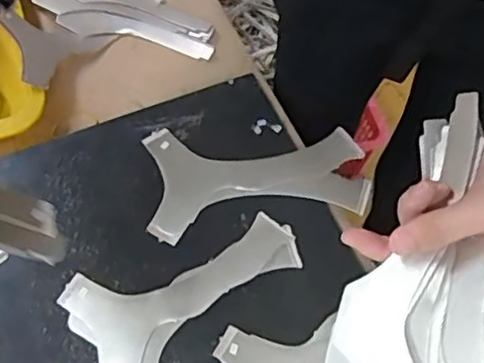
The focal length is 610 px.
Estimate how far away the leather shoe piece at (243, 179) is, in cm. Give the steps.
Edge pixels: (163, 194), (370, 182)
Actual size: about 18.6 cm
Size in the image = sqrt((370 - 163)^2 + (194 - 182)^2) = 207 px
Depth = focal length * actual size / size in the image = 610 * 18.6 / 207 = 54.8 cm
